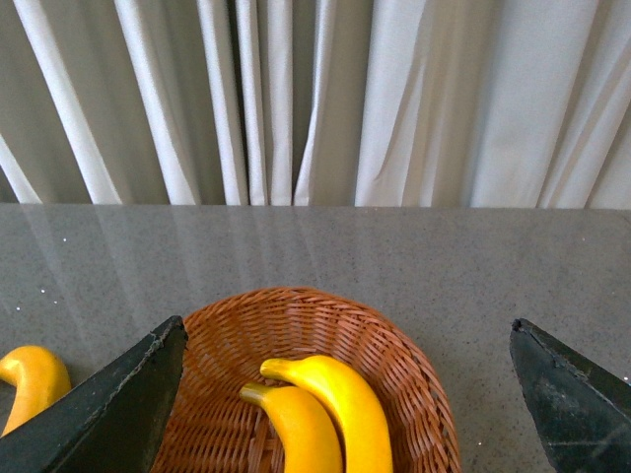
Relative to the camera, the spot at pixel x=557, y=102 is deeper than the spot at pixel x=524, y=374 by 16.2 inches.
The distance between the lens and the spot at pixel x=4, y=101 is 22.9 inches.
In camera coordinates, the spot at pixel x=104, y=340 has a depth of 15.9 inches.
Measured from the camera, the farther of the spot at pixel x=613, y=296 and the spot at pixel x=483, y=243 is the spot at pixel x=483, y=243.
